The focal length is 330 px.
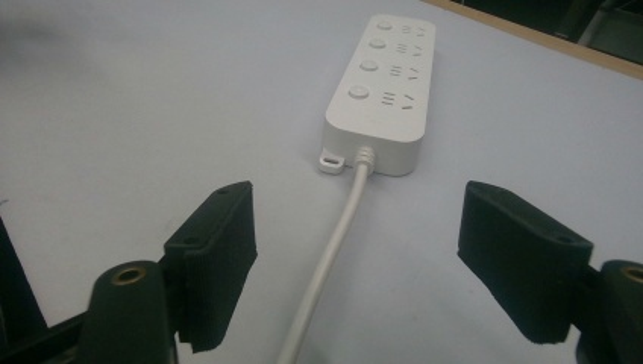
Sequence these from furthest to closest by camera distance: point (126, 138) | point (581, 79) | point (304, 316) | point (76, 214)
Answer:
1. point (581, 79)
2. point (126, 138)
3. point (76, 214)
4. point (304, 316)

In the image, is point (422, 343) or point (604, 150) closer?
point (422, 343)

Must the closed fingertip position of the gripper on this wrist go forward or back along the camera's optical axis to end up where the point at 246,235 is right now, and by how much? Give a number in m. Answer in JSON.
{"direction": "back", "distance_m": 0.022}

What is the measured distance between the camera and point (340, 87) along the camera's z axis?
0.246 m

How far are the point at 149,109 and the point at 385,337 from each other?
0.242m

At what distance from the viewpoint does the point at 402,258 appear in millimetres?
186

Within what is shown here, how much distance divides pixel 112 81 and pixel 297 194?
211mm

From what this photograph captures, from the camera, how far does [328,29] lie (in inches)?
15.42

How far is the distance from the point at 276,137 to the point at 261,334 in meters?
0.144

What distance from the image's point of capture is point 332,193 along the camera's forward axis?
21.6 centimetres

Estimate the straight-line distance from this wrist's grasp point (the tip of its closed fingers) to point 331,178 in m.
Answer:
0.114

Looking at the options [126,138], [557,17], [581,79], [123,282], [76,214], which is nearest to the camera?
[123,282]

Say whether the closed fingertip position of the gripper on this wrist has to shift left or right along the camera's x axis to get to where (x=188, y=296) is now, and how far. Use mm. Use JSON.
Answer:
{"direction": "left", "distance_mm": 36}

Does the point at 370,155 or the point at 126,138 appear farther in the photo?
the point at 126,138

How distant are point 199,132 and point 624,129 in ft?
1.173

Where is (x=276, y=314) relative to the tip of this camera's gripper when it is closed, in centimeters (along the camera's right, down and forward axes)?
(-3.0, 5.8, 4.8)

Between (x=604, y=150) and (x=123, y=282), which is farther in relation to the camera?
(x=604, y=150)

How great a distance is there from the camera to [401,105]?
0.233 meters

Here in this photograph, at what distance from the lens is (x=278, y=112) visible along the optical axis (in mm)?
273

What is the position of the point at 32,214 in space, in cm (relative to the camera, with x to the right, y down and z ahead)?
(-16.9, 1.9, 19.1)

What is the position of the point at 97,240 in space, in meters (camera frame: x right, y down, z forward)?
(-0.124, 0.033, 0.182)

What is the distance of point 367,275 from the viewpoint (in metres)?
0.177

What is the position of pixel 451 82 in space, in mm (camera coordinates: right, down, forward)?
(127, -97, 321)

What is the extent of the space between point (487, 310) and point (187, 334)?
6.05 inches

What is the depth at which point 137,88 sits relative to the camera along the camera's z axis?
0.939 feet

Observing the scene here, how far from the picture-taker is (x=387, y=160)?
217 millimetres
